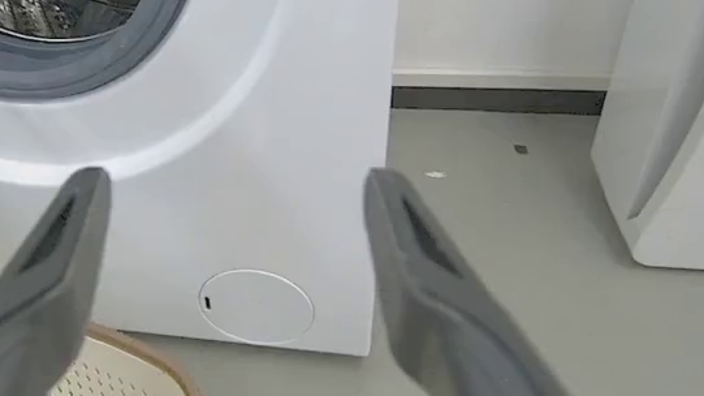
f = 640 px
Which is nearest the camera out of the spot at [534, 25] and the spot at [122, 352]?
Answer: the spot at [122, 352]
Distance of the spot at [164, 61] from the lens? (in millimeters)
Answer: approximately 472 mm
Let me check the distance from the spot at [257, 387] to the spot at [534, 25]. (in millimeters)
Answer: approximately 648 mm
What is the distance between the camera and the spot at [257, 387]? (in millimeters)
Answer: approximately 669 mm
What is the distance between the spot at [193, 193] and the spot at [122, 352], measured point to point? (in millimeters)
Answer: approximately 146 mm
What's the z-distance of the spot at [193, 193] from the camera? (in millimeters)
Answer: approximately 536 mm
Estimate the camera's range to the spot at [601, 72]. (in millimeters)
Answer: approximately 1019 mm
